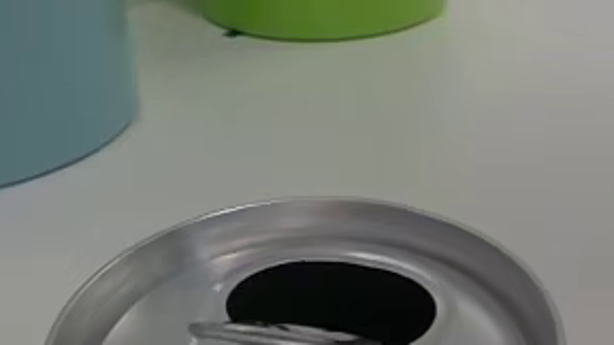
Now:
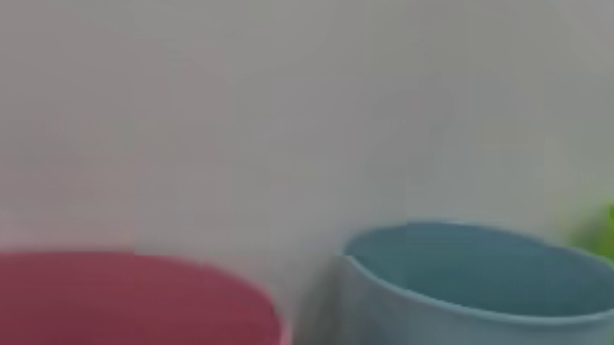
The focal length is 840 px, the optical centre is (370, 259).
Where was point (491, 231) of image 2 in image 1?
out of view
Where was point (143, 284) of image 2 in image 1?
out of view
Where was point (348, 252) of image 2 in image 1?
out of view
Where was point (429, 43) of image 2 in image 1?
out of view
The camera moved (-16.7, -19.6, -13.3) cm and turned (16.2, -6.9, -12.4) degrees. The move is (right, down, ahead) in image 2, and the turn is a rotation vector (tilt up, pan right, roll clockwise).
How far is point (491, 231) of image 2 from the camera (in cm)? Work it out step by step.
Same point in image 1: out of view, so can't triangulate
Depth by eye: about 54.3 cm
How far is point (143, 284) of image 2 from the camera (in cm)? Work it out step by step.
Same point in image 1: out of view, so can't triangulate
Depth by eye: about 41.7 cm
